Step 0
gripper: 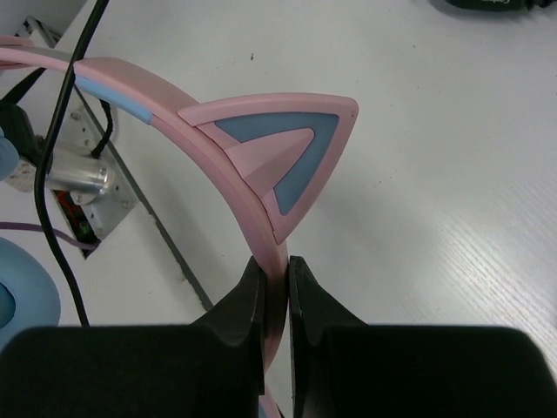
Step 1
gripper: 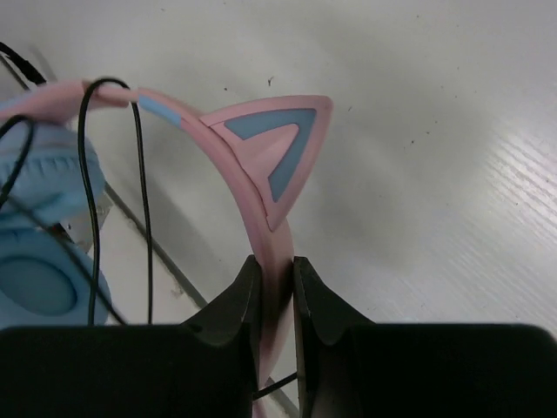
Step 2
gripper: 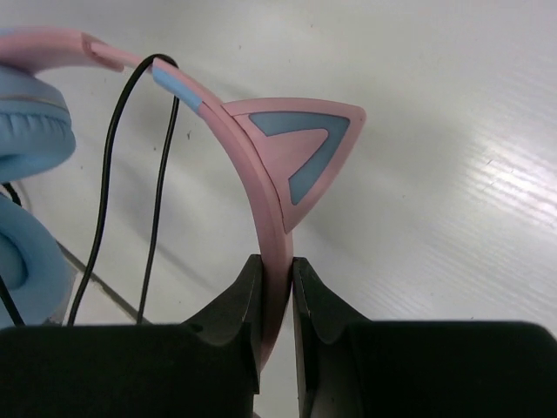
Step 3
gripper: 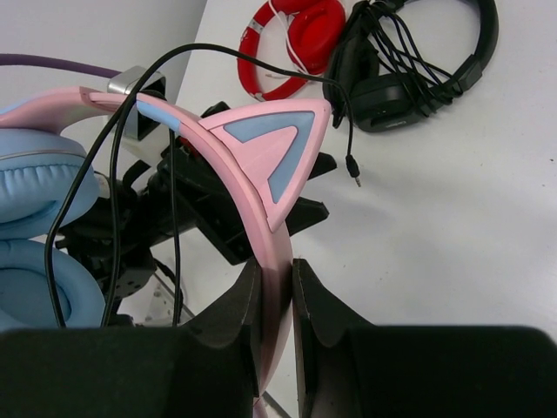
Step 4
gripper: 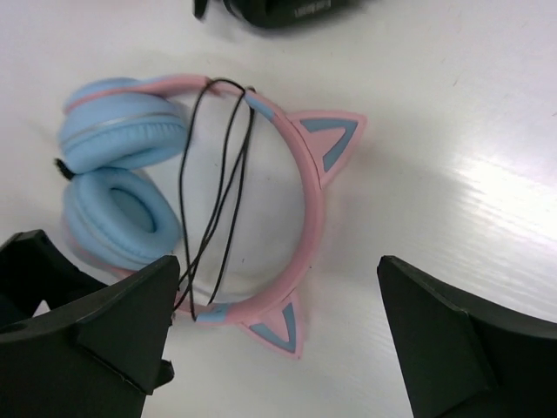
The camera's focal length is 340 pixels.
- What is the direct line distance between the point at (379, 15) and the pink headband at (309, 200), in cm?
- 12.7 cm
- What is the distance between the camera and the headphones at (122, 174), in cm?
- 26.4 cm
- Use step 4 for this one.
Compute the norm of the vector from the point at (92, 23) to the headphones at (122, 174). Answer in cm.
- 15.4 cm
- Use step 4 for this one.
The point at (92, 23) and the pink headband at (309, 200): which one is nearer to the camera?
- the pink headband at (309, 200)
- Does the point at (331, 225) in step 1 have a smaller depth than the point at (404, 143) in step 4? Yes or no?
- no
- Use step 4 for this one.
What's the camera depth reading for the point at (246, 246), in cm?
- 27.5 cm
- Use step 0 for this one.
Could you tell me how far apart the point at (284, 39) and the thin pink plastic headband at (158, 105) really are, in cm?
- 35.5 cm
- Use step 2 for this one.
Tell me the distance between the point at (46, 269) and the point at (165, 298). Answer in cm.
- 18.6 cm
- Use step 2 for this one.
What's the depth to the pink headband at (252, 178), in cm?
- 12.9 cm
